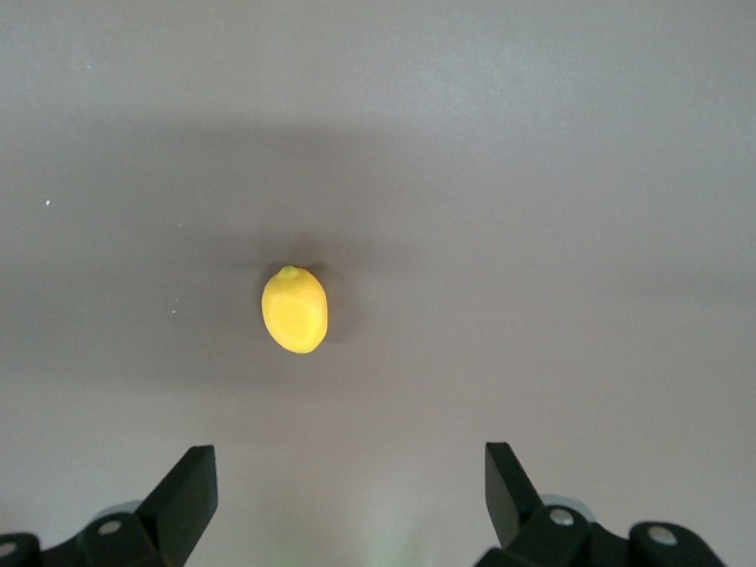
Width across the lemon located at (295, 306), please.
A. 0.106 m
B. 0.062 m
B
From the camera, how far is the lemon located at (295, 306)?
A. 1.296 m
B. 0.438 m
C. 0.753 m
B
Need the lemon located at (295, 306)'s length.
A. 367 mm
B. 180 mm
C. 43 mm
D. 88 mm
D
